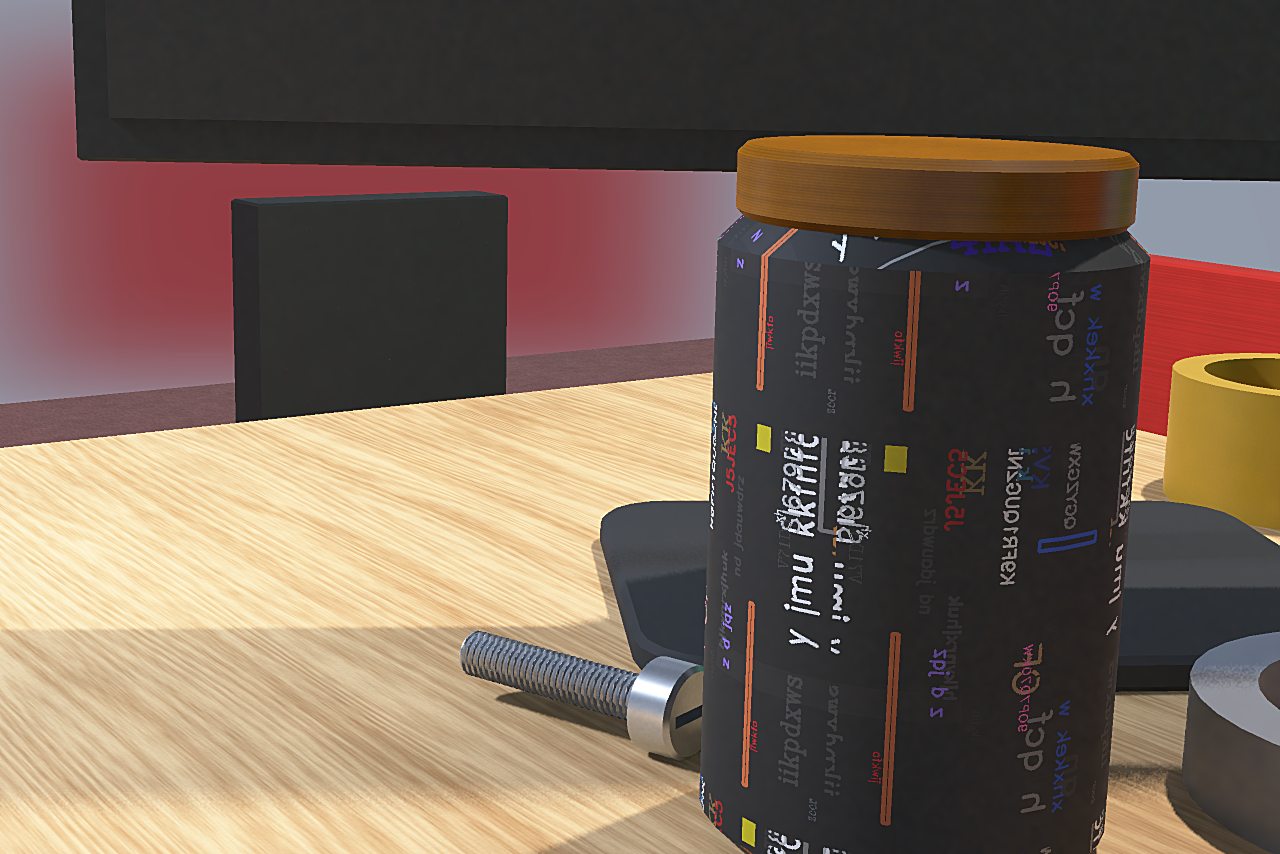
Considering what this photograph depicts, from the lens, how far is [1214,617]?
53.1 centimetres

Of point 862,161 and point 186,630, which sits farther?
point 186,630

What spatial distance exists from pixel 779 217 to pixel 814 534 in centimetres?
6.1

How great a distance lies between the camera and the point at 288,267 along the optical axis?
2708 millimetres

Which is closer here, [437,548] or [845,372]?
[845,372]

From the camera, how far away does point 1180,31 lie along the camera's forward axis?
21.36 inches

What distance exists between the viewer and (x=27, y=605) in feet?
1.799

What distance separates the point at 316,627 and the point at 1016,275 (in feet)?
0.868

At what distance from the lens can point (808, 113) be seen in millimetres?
537

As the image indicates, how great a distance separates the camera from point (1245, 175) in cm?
55.4

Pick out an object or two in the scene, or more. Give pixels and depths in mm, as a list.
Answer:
- bolt (604, 689): 452 mm

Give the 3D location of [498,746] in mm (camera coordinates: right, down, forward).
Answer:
(-34, 76, 450)

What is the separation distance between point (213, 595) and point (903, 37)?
26.0cm

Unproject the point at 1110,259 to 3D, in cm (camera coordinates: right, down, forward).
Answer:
(8.9, -3.2, 35.4)

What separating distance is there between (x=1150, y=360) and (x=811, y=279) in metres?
1.633

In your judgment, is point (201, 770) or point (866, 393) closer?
point (866, 393)

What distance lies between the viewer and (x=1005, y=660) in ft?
1.176

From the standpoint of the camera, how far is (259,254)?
2.678 meters
